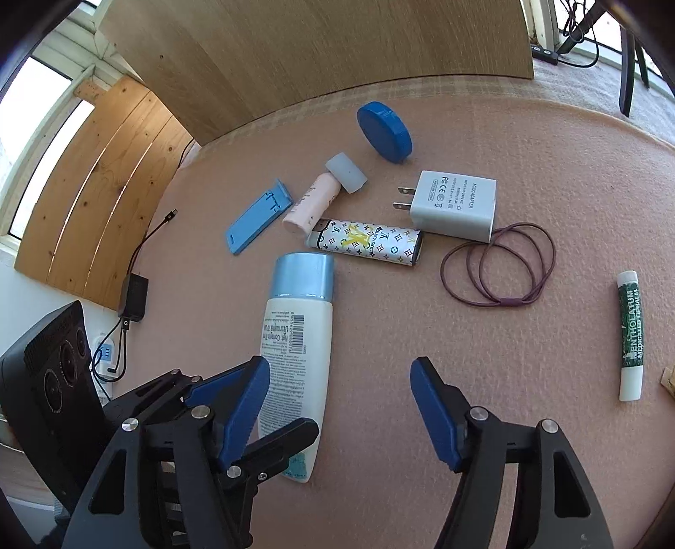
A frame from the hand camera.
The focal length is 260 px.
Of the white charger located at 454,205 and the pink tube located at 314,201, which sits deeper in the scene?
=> pink tube
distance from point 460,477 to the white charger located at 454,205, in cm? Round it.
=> 15
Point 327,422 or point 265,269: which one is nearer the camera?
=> point 327,422
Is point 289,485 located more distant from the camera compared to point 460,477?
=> yes
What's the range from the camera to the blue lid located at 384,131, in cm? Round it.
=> 15
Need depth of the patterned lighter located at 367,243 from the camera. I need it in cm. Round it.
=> 16
